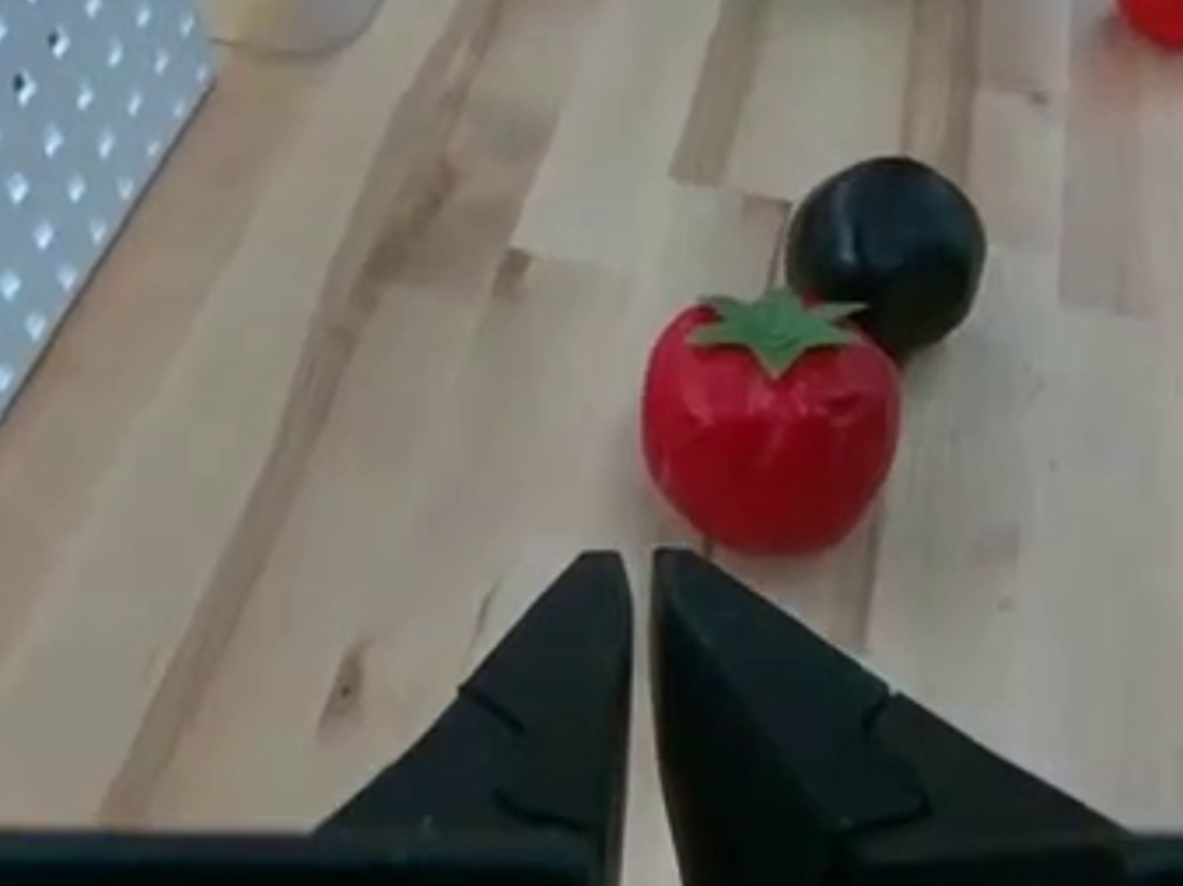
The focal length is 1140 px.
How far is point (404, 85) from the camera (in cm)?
41.9
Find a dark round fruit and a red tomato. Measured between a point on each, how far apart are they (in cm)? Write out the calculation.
Dark round fruit: at (887, 229), depth ≈ 31.4 cm
Red tomato: at (771, 386), depth ≈ 26.8 cm
Gap across the image ≈ 6.1 cm
Depth gap = 31.4 − 26.8 = 4.6 cm
Distance = √(gap across the image² + depth gap²) = √(6.1² + 4.6²) = 7.6 cm
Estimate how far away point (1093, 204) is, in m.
0.379
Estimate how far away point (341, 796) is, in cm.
27.8
